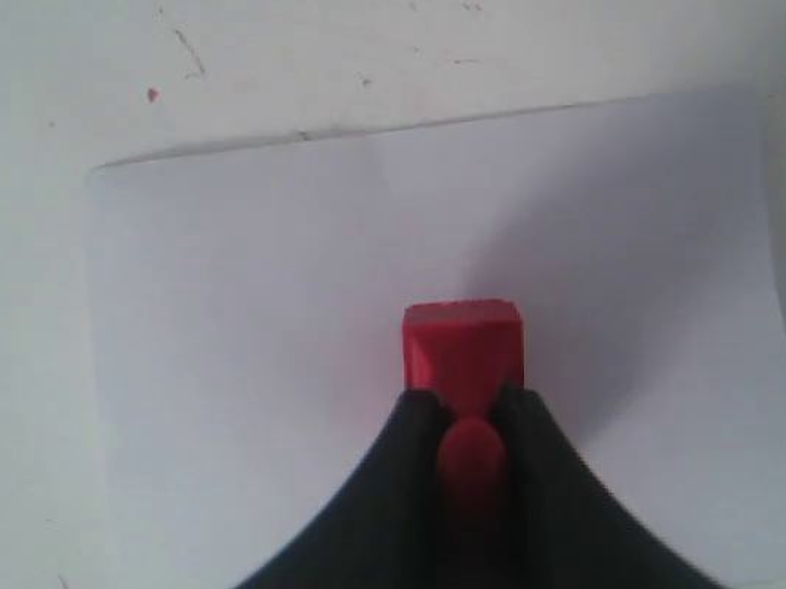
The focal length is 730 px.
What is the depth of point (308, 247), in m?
0.16
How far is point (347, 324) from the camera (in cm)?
15.9
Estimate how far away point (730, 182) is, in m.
0.16
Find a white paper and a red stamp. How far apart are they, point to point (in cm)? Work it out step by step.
White paper: at (253, 298), depth ≈ 15.8 cm
Red stamp: at (461, 348), depth ≈ 11.6 cm
Offset in the image plane ≈ 4.5 cm
Depth offset = 15.8 - 11.6 = 4.2 cm
Total distance = √(offset in the image plane² + depth offset²) = √(4.5² + 4.2²) = 6.2 cm
